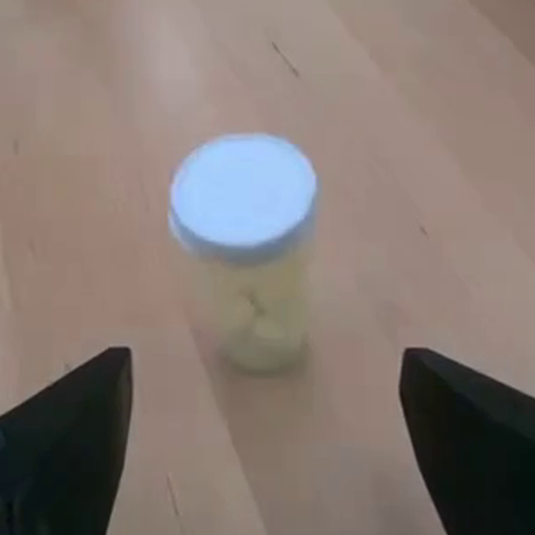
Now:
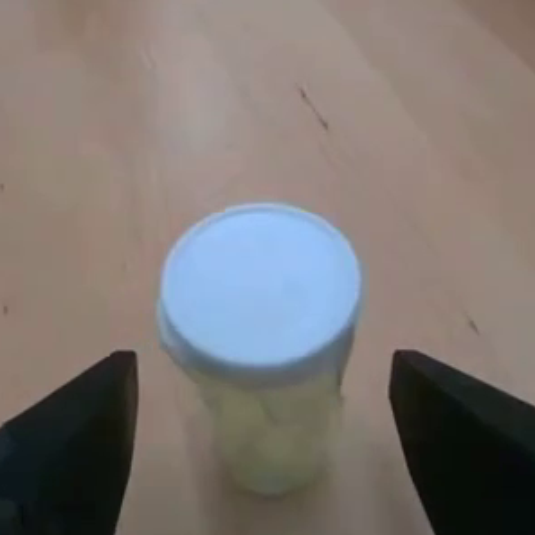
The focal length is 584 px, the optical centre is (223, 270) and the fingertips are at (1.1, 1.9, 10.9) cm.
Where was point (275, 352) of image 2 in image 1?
[253, 235]
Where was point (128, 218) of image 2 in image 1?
[131, 162]
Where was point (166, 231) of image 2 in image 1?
[165, 171]
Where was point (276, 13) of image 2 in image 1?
out of view
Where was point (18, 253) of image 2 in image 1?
[39, 200]
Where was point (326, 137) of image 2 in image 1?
[297, 83]
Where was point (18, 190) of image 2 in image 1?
[31, 145]
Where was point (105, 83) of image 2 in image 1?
[98, 48]
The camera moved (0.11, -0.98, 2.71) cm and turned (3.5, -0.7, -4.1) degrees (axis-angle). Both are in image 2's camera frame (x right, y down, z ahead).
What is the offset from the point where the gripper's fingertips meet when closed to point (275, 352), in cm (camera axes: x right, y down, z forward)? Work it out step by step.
Same point in image 1: (253, 235)
Lens distortion: small
With the camera's turn undone = (253, 235) rotated by (-3.5, 0.7, 4.1) degrees = (261, 273)
Disparity in y = 273 - 352 = -79 px
Pixels from centre = 273 - 270 = 3 px
Depth = (focal length * move down - pixels from centre * move ahead) / disparity = (584 * (-0.98) - 3 * 2.71) / (-79) = (-572.32 - 8.13) / (-79) = -580.45 / (-79) = 7.3 cm
Right of the camera = (x - centre x) * depth / focal length = (275 - 223) * 7.3 / 584 = 0.6 cm
Down from the camera = (y - centre y) * depth / focal length = (352 - 270) * 7.3 / 584 = 1.0 cm
Offset = (right, down, depth) - fingertips = (0.6, 1.0, 7.3) - (1.1, 1.9, 10.9) = (-0.5, -0.9, -3.6) cm
If I closed now, would that point be between the fingertips? no
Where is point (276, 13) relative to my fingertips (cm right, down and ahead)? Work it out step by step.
Same point in image 1: out of view, so can't triangulate
Depth by eye ≈ 22.4 cm
Right of the camera = (x - centre x) * depth / focal length = (276 - 223) * 22.4 / 584 = 2.0 cm
Down from the camera = (y - centre y) * depth / focal length = (13 - 270) * 22.4 / 584 = -9.9 cm
Offset = (right, down, depth) - fingertips = (2.0, -9.9, 22.4) - (1.1, 1.9, 10.9) = (0.9, -11.8, 11.5) cm
If I closed now, would that point be between the fingertips? no
